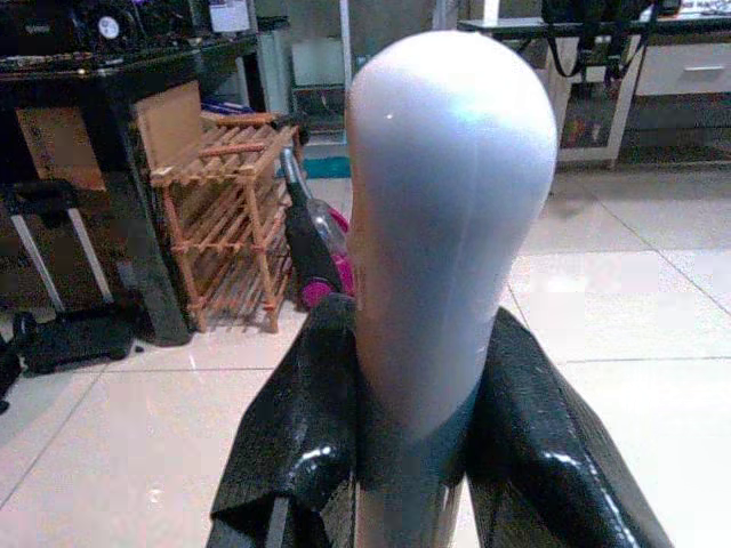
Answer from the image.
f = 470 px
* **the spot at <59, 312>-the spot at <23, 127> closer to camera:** The spot at <23, 127>.
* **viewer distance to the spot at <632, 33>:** 125.0 centimetres.
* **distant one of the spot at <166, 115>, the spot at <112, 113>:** The spot at <166, 115>.
